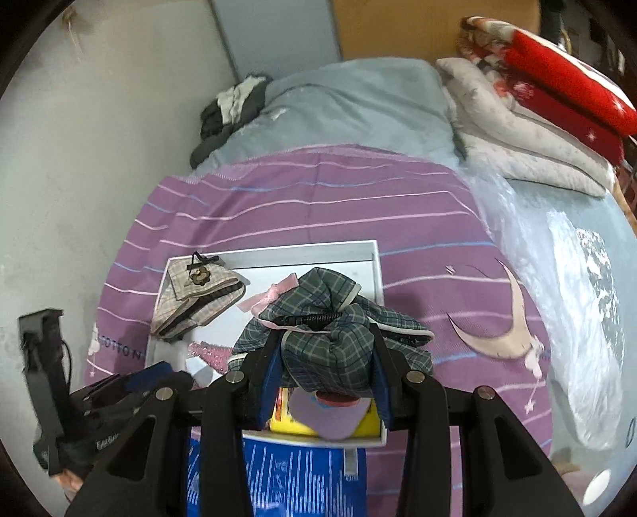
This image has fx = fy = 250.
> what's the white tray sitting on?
purple striped fabric on a bed
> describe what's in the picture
A black gripper reaches over a white tray holding plaid fabric pouches and other small items, on a purple striped cloth with folded blankets and clear plastic nearby.
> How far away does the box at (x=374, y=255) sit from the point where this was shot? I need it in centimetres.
24.0
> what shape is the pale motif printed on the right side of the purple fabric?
It's a crescent moon.
